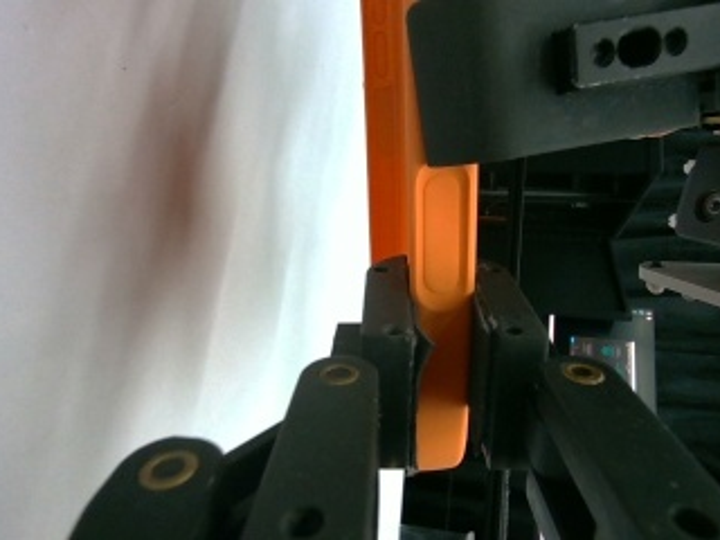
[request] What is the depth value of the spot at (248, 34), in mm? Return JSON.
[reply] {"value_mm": 165}
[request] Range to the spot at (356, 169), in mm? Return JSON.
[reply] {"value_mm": 277}
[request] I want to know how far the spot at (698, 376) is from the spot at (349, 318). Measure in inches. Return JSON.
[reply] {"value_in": 93.9}
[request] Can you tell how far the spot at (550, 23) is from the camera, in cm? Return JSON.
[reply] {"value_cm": 6.0}
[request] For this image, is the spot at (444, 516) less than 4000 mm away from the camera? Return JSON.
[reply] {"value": true}
